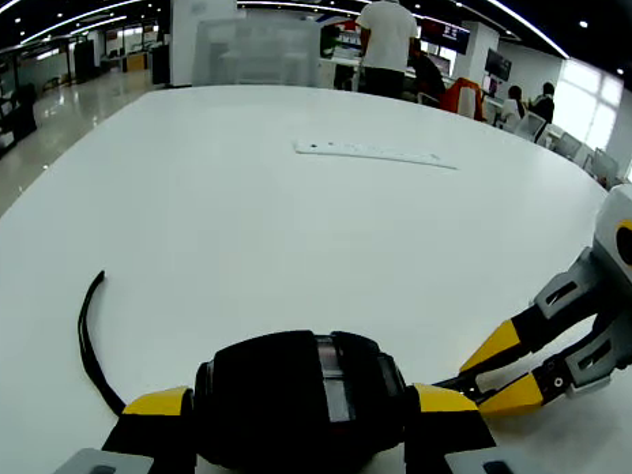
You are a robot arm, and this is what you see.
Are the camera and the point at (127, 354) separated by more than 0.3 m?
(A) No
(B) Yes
A
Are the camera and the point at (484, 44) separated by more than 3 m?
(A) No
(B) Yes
B
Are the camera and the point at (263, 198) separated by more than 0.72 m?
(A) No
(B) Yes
A
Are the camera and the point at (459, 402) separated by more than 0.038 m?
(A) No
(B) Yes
B
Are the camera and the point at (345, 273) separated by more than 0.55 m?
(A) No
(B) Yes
A
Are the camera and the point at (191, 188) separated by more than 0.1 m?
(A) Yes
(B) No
A
